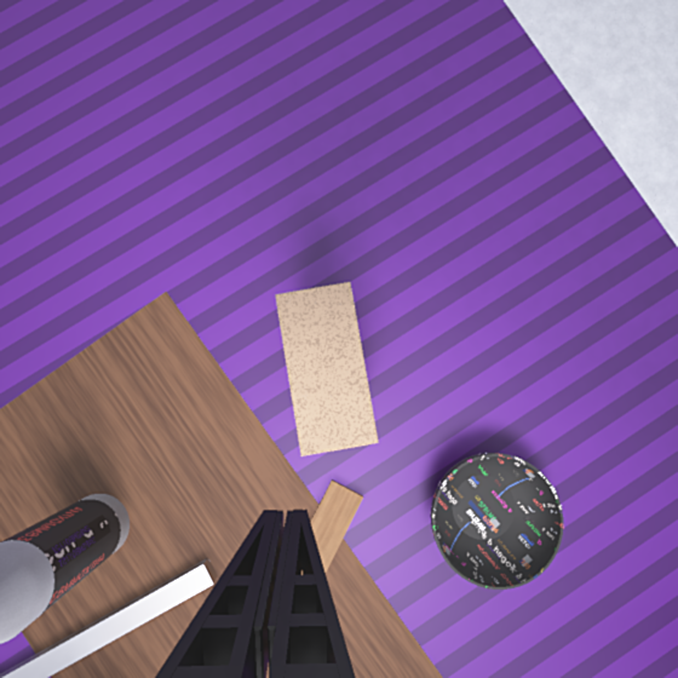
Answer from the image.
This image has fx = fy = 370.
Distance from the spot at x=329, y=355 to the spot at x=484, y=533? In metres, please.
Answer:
0.262 metres.
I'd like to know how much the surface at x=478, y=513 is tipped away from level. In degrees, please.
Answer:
0°.
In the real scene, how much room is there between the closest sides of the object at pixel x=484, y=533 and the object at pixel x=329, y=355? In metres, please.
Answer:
0.089 metres.
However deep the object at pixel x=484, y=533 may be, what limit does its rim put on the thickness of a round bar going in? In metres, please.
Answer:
0.112 metres.
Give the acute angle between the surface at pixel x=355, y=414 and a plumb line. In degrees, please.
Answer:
90°.
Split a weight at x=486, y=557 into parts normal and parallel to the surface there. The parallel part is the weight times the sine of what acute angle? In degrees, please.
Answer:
36°.
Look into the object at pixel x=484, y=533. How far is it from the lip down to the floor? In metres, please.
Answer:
0.032 metres.
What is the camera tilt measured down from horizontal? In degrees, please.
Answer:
86°.
